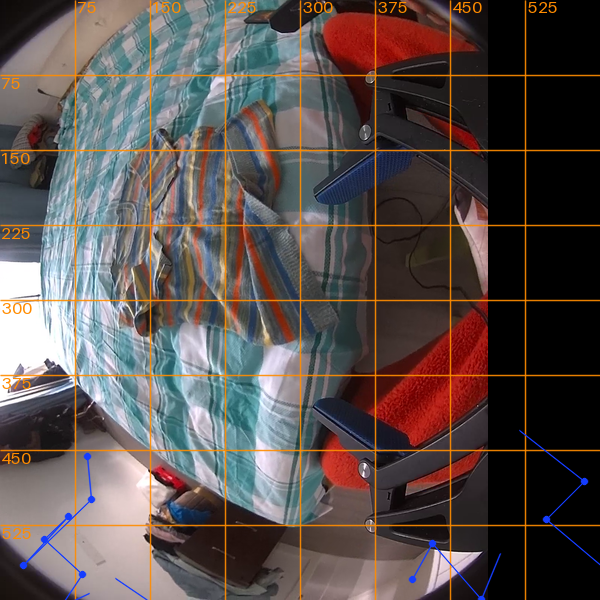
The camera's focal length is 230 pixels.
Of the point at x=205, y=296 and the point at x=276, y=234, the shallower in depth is the point at x=276, y=234.
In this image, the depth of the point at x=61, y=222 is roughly 82.0 centimetres.
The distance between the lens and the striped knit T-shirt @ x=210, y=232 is 33.1 centimetres.
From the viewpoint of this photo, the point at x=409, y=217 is 57.0 centimetres away.
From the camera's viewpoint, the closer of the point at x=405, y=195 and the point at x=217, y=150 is the point at x=217, y=150.
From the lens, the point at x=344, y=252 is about 25.6 centimetres away.
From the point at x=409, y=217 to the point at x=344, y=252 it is 54.5 centimetres.
